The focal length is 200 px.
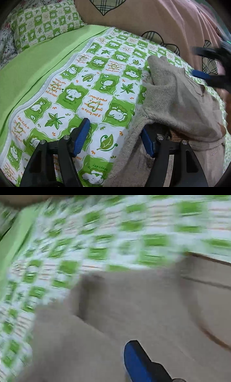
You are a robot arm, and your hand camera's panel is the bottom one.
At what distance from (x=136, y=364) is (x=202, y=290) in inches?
4.44

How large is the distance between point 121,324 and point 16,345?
0.551 ft

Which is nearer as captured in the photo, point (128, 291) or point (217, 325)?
point (217, 325)

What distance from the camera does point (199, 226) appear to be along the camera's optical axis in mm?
206

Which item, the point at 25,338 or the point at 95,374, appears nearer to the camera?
the point at 95,374

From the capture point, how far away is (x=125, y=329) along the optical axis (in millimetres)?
192

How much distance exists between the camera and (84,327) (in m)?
0.203

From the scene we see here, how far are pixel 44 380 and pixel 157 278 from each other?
0.163 meters

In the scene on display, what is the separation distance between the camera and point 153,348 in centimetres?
17.1

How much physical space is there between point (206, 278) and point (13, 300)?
290 millimetres

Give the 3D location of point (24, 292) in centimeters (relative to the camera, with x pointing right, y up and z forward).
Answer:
(-14.7, -0.7, 30.0)

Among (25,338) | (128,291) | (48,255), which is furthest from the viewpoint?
(48,255)

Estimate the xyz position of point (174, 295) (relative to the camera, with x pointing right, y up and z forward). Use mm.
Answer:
(56, -7, 185)

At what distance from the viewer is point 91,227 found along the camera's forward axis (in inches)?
11.47

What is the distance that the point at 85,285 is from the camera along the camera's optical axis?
0.749 feet

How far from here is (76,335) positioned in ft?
0.664

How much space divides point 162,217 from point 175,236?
0.032 meters

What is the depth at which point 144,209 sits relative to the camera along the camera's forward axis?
24.9cm

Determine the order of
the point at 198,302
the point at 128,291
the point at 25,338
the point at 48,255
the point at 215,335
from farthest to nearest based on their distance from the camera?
1. the point at 48,255
2. the point at 25,338
3. the point at 128,291
4. the point at 198,302
5. the point at 215,335

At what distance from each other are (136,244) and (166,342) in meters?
0.123

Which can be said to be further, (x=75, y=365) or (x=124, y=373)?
(x=75, y=365)

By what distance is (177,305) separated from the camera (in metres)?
0.181

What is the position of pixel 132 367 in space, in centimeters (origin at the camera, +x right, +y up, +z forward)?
(1.1, -4.3, 10.4)
